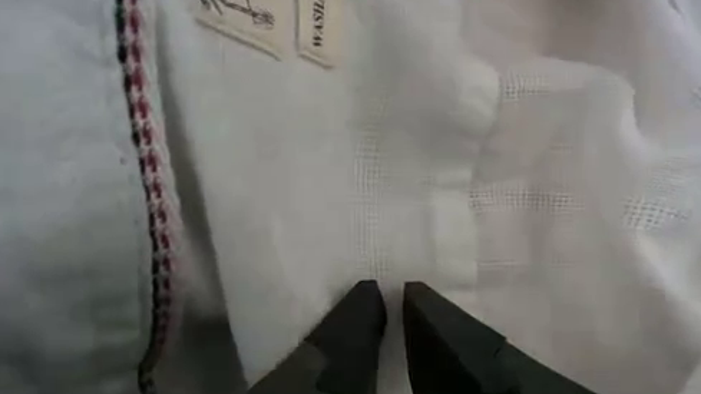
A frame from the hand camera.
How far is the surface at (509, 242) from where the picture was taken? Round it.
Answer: 5 in
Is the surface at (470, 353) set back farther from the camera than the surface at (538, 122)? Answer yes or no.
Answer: no
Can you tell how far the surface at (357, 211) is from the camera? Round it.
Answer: 4 in
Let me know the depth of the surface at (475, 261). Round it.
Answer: 5 in
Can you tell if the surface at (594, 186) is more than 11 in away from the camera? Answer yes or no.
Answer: no
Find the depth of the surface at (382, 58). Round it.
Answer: 5 in
